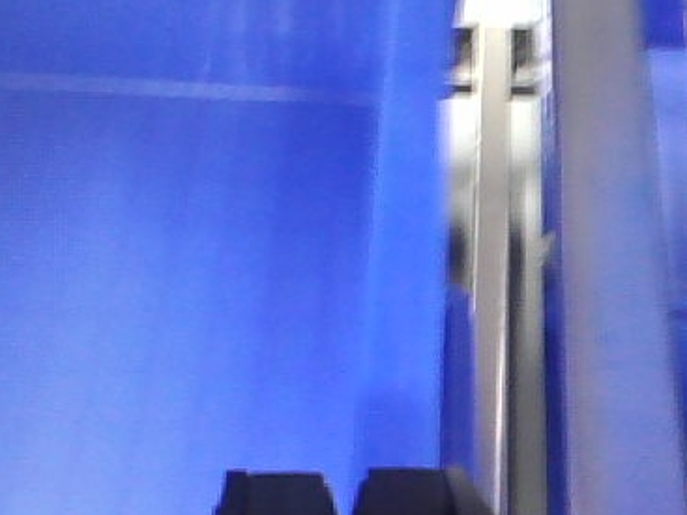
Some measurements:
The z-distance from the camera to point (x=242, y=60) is 15.9 in.
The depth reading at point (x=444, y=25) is 9.9 in.
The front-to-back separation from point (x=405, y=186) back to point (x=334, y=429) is 4.1 in.
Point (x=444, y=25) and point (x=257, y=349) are 6.0 in apart.
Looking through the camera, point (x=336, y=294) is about 14.3 in away.
